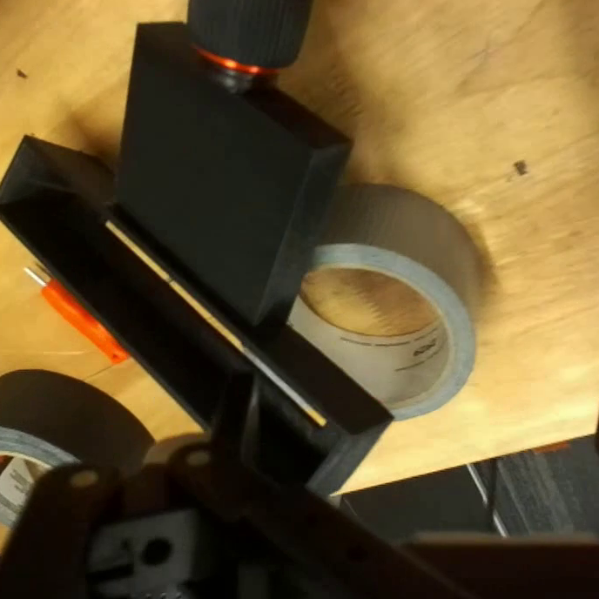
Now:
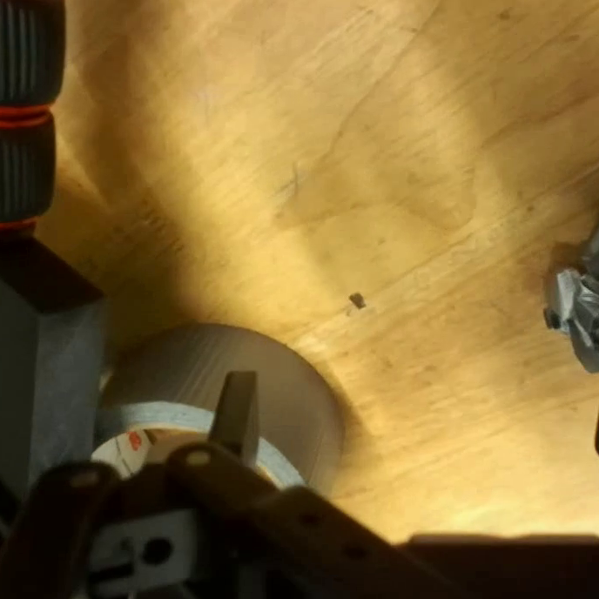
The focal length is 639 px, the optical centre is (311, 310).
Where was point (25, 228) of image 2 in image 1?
[272, 77]
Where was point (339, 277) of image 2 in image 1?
[507, 144]
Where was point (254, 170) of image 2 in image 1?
[449, 37]
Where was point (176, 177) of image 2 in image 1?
[371, 40]
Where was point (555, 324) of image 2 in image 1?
out of view
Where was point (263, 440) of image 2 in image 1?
[438, 284]
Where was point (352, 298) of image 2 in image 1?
[515, 165]
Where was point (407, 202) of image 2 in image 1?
[589, 75]
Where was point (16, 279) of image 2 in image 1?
[279, 120]
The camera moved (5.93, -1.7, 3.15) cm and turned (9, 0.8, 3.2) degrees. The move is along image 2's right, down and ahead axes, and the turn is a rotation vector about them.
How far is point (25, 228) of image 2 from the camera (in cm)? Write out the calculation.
Match in image 1: (272, 77)
Lens distortion: small
With the camera's turn undone = (272, 77) rotated by (-9, -0.8, -3.2) degrees = (255, 188)
Parallax in x = 255 - 25 = 230 px
Pixels from centre = 255 - 311 = -56 px
Depth = (focal length × move right - pixels from centre × move ahead) / parallax = (639 × 5.93 - (-56) × 3.15) / 230 = (3789.27 - (-176.4)) / 230 = 3965.67 / 230 = 17.2 cm
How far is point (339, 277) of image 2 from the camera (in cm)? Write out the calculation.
Match in image 1: (507, 144)
Lens distortion: small
With the camera's turn undone = (507, 144) rotated by (-9, -0.8, -3.2) degrees = (485, 238)
Parallax in x = 485 - 339 = 146 px
Pixels from centre = 485 - 311 = 174 px
Depth = (focal length × move right - pixels from centre × move ahead) / parallax = (639 × 5.93 - 174 × 3.15) / 146 = (3789.27 - 548.1) / 146 = 3241.17 / 146 = 22.2 cm
